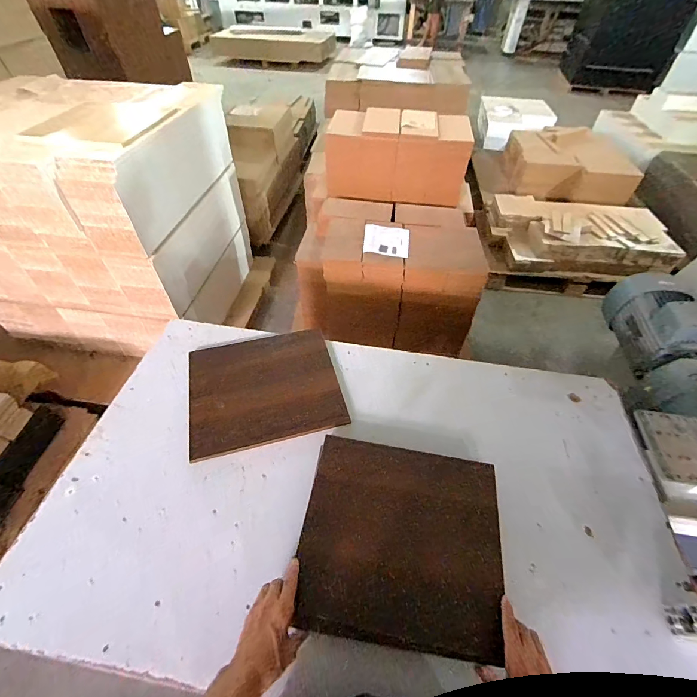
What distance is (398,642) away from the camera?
1.757 ft

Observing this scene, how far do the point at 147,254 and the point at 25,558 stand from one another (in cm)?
106.0

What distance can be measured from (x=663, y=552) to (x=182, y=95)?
2.355 meters

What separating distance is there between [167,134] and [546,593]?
1844 millimetres

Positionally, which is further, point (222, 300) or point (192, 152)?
point (222, 300)

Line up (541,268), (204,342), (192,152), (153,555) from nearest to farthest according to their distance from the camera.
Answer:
1. (153,555)
2. (204,342)
3. (192,152)
4. (541,268)

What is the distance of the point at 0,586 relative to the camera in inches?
23.36

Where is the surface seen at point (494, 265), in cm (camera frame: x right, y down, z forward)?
(109.9, -62.3, 261.5)

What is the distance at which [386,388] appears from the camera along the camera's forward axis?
840 mm

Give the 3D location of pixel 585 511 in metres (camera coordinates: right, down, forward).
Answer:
(0.467, 0.322, 0.685)

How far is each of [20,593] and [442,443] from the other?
0.813 m

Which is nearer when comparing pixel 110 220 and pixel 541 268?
pixel 110 220

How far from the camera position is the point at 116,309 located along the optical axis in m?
1.659

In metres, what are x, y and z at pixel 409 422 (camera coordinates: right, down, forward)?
(0.139, 0.168, 0.789)

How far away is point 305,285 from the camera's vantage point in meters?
1.713

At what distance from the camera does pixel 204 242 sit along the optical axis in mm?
1755

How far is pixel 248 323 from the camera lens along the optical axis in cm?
229.1

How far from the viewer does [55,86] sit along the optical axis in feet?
5.467

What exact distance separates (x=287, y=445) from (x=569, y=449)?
620 mm

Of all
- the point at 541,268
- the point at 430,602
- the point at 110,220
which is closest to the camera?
the point at 430,602

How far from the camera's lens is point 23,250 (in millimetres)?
1440

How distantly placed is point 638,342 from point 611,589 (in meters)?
0.757

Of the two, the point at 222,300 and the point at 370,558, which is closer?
the point at 370,558
